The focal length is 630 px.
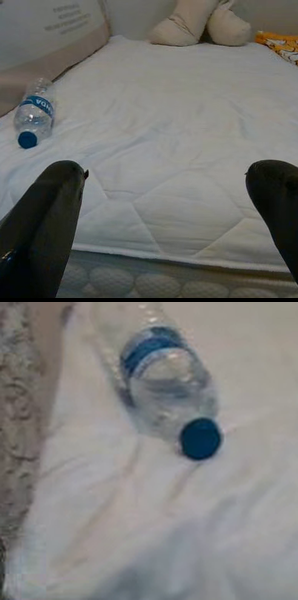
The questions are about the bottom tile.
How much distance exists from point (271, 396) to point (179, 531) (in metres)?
0.225

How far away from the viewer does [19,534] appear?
0.350m

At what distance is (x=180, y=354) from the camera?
0.479 meters

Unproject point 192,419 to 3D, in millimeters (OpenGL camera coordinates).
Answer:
(31, 21, -447)

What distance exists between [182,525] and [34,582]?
0.335 feet

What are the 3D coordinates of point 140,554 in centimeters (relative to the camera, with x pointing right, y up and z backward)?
(-0.5, -6.2, -36.7)

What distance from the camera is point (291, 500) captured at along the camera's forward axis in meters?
0.432

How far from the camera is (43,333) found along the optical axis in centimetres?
45.1

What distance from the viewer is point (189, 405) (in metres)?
0.461

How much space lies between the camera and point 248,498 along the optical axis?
423mm

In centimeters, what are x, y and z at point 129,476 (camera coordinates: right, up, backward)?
(-1.2, -1.8, -41.3)

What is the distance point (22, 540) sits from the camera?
348mm

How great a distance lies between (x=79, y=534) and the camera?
14.36 inches

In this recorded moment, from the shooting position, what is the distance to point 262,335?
0.711 metres

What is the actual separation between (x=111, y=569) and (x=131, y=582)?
0.044ft
